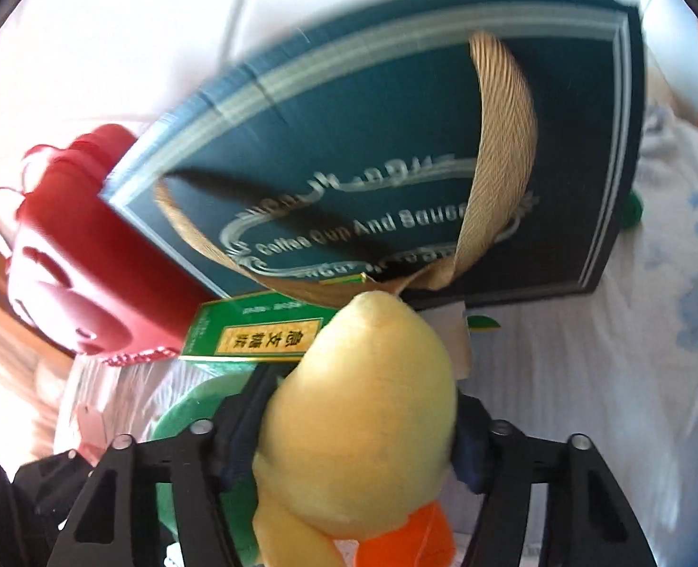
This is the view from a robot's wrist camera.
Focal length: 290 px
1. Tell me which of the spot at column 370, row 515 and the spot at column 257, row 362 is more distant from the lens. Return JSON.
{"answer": "spot at column 257, row 362"}
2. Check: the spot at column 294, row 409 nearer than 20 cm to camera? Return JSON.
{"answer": true}
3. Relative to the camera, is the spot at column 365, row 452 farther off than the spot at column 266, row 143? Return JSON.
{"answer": false}
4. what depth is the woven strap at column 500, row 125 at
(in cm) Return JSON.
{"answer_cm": 6.5}
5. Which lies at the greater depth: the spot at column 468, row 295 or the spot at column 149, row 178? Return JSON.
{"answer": "spot at column 468, row 295"}
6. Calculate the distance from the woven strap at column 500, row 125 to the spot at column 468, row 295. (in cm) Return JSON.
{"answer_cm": 11.6}
